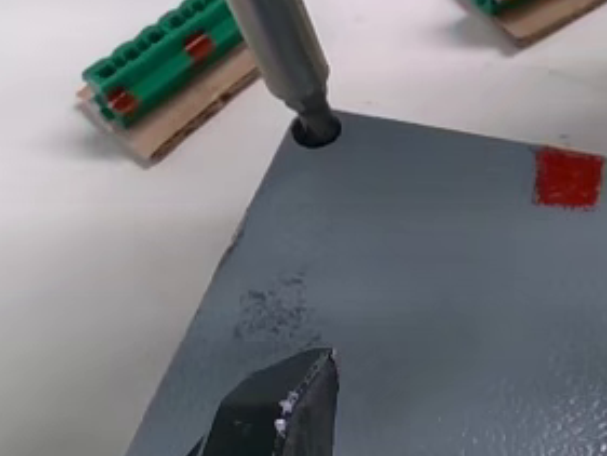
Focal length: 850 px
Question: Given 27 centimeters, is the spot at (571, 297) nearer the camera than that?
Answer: Yes.

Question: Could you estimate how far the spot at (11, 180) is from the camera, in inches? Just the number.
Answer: 8.6

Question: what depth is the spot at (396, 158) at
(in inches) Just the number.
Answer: 4.9

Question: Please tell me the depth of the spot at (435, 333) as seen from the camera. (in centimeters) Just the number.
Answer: 10.8

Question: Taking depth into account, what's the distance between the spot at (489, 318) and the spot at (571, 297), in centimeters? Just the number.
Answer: 1.1

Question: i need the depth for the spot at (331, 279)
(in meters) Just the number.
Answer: 0.116

